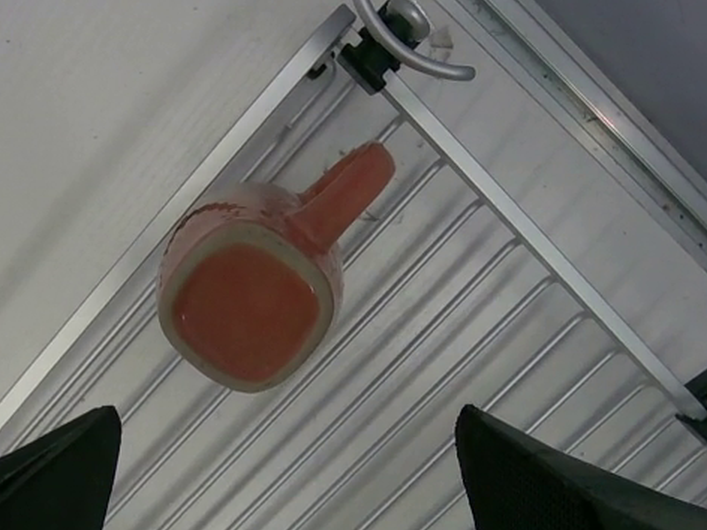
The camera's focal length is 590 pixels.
Query: The salmon-pink mug: nearer than 6cm to the end effector's fingertips?
Result: Yep.
